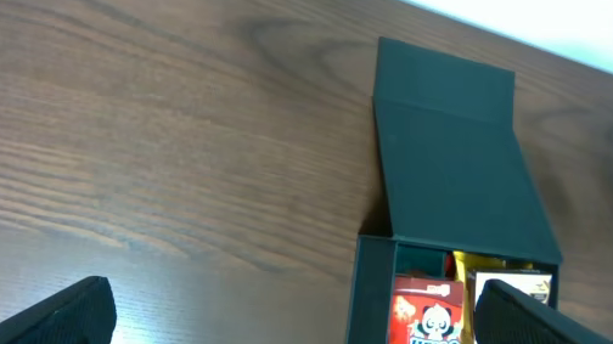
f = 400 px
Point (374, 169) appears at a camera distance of 465 millimeters.
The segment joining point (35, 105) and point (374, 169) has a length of 360 millimeters.
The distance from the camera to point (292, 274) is 426 millimeters.
